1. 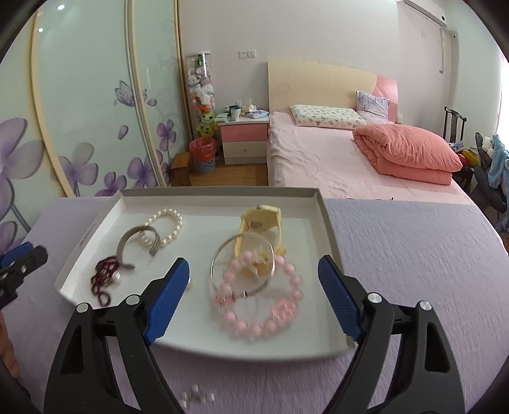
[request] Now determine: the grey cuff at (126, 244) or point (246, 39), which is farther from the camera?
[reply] point (246, 39)
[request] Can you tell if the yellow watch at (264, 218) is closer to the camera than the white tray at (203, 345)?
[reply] Nope.
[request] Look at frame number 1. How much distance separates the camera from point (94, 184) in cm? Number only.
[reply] 78.3
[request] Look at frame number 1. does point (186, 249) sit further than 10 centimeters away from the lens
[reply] Yep.
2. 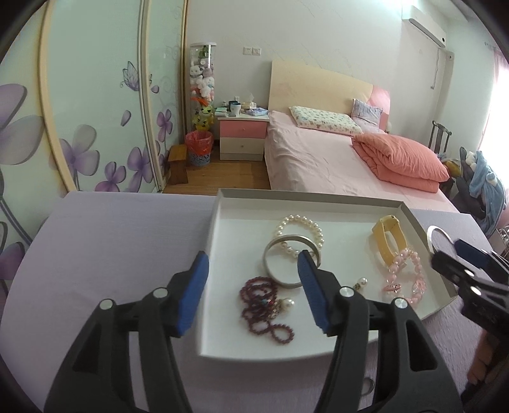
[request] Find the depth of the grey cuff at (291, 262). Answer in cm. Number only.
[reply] 21.9
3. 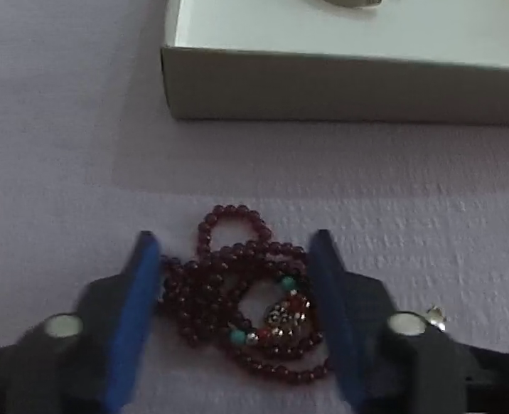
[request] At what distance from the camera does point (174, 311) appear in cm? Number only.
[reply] 12.3
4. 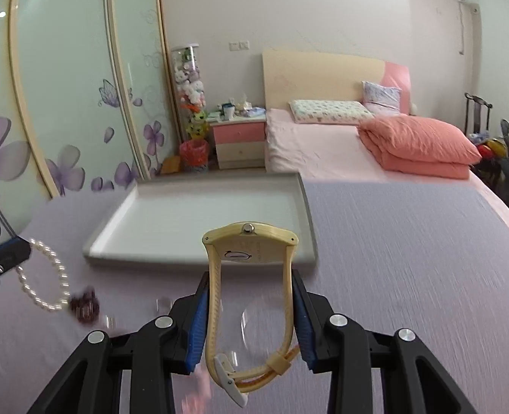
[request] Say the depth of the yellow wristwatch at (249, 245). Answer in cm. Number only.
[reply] 11.0
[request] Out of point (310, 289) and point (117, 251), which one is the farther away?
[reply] point (117, 251)
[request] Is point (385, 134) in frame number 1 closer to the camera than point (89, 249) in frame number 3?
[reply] Nope.
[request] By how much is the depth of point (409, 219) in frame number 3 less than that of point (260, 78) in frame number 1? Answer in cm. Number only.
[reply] 153.9
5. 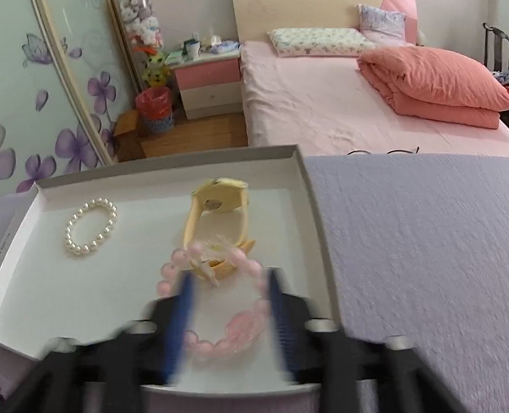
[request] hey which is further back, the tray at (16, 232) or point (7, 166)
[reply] point (7, 166)
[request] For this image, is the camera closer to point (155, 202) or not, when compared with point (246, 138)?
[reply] Yep.
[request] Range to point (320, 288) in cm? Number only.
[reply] 17.3
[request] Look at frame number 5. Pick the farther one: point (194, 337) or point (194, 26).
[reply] point (194, 26)
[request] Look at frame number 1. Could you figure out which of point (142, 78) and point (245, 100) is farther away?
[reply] point (245, 100)
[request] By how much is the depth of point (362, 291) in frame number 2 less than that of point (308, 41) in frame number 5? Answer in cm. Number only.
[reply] 116.8
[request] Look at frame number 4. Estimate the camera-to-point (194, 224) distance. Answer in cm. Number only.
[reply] 35.2
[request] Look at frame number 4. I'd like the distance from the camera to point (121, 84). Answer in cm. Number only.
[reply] 117.7
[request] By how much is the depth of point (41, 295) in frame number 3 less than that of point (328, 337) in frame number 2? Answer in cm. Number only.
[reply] 2.5
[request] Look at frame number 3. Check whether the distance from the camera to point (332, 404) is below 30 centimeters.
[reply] Yep.
